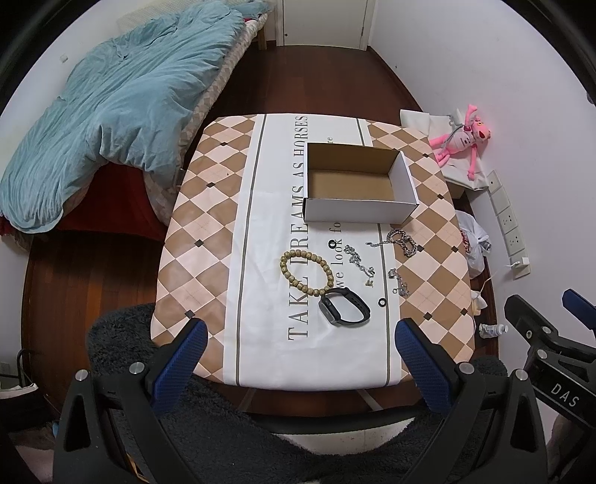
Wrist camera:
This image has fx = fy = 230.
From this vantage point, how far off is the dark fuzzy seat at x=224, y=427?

Roughly 9 inches from the viewpoint.

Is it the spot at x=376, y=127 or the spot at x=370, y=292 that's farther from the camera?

The farther one is the spot at x=376, y=127.

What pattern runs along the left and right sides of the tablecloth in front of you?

Brown and cream diamond checks

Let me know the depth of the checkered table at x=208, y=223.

I'd estimate 15 inches.

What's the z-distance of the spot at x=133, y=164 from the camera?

The camera is 14 inches from the spot at x=133, y=164.

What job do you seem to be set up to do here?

It looks like sorting small accessories on the table into an open box.

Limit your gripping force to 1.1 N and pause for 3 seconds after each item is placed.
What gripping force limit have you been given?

1.1 N

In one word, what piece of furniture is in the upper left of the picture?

Bed

